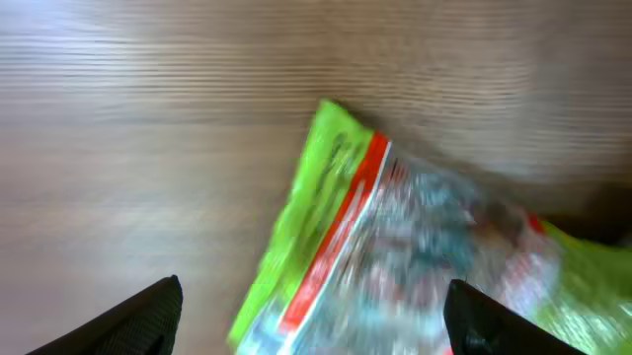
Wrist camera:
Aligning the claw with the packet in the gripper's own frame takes 0.031 m right and 0.000 m up.
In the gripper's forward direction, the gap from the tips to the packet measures 0.034 m.
